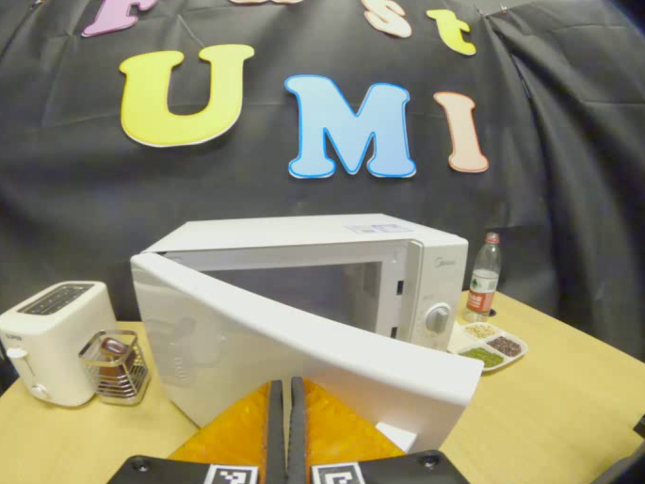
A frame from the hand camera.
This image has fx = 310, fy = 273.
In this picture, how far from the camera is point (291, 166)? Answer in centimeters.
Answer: Maybe 71.8 centimeters.
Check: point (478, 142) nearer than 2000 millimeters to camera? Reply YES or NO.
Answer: YES
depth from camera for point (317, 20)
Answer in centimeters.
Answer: Its depth is about 68.6 centimeters.
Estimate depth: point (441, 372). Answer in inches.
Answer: Around 4.5 inches.
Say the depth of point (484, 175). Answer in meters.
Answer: Close to 0.895 meters.
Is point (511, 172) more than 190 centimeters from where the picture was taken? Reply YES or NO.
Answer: NO
